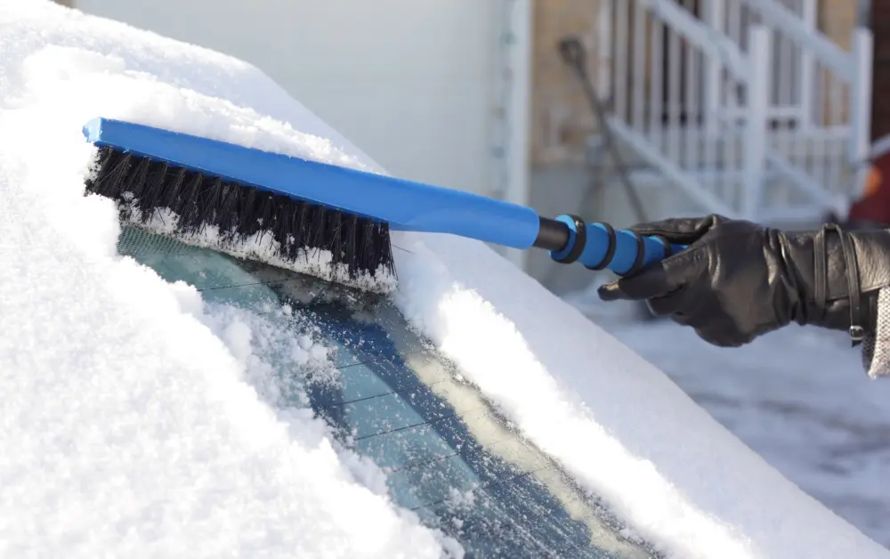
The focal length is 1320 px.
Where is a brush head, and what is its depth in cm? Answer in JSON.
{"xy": [246, 221], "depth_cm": 97.6}
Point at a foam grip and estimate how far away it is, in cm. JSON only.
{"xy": [618, 249], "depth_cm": 121.5}
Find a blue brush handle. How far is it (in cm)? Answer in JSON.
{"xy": [373, 193], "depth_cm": 101.2}
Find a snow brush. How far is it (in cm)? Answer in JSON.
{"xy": [324, 207], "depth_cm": 101.5}
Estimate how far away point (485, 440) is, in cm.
90.2
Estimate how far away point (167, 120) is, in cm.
97.2
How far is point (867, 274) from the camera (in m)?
1.286
